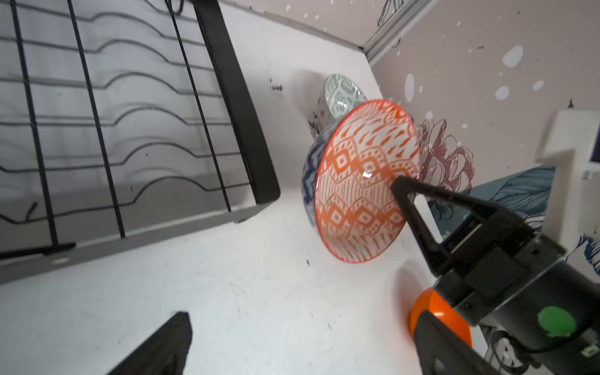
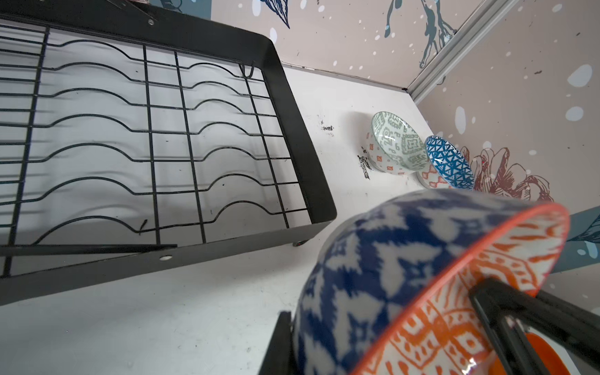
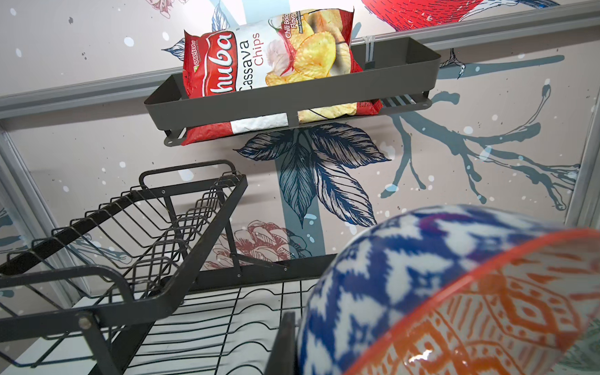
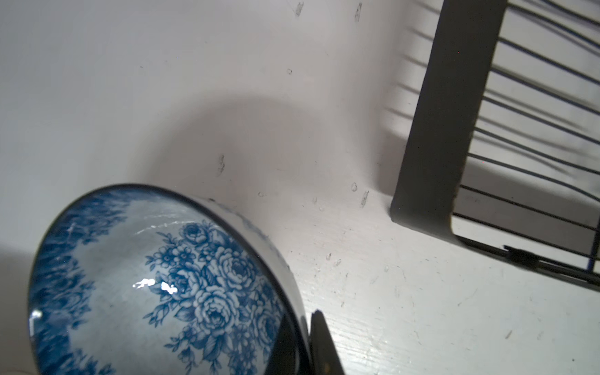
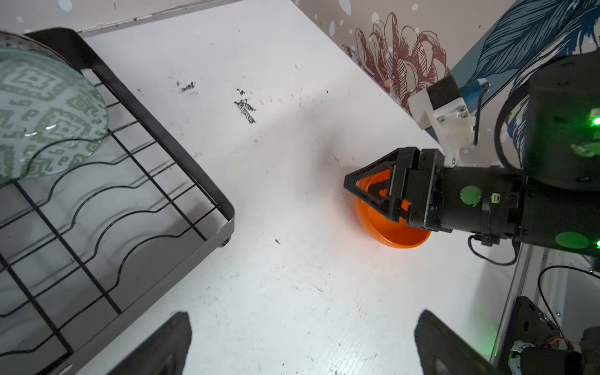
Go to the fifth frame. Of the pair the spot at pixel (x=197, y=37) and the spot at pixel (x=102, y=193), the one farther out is the spot at pixel (x=197, y=37).
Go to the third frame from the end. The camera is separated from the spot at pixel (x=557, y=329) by 9.0 centimeters.
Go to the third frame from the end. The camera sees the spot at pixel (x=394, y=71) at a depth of 29.0 centimeters.
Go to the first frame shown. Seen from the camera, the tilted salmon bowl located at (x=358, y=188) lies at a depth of 22.5 centimeters.
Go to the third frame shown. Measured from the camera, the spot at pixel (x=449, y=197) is 52.4 centimeters away.
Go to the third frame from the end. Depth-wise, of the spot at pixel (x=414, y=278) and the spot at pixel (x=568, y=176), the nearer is the spot at pixel (x=414, y=278).
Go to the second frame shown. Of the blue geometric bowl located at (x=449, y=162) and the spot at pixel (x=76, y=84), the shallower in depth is the spot at pixel (x=76, y=84).
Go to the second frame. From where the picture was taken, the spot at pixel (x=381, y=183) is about 41.0 centimeters away.
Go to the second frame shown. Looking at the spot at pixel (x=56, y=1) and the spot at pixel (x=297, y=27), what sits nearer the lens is the spot at pixel (x=56, y=1).
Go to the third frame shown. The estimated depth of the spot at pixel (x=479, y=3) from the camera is 40.6 centimeters.
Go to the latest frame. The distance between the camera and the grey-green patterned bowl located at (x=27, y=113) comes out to 24.4 centimeters.
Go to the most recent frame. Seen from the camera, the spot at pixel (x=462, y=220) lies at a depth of 20.0 centimeters.
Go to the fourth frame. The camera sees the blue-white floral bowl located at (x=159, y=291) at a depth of 12.4 centimeters.
